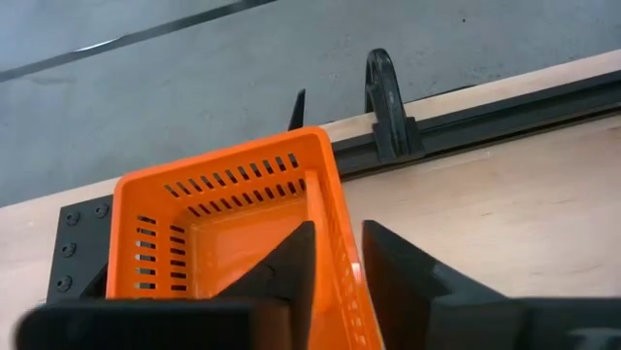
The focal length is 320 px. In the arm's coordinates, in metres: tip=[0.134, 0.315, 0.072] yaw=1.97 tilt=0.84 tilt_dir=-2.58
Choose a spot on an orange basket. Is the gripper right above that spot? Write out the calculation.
Orange basket: at (223, 224)
Where the gripper would land: (347, 249)
Offset right in the picture ≈ -0.082 m
Offset up in the picture ≈ 0.032 m
Picture right, in the arm's axes = (cos(yaw), sin(yaw)) = (cos(1.97), sin(1.97)) = (-0.389, 0.921)
Picture up, in the arm's axes = (-sin(yaw), cos(yaw)) = (-0.921, -0.389)
Move = offset right × picture right + offset up × picture up = -0.082 × (-0.389, 0.921) + 0.032 × (-0.921, -0.389) = (0.002, -0.088) m
New position = tip + move = (0.134, 0.315) + (0.002, -0.088) = (0.136, 0.227) m
Length of the move = √(0.002² + (-0.088)²) = 0.088 m
Lined up (within 0.02 m)? 0.088 ≥ 0.02, so no
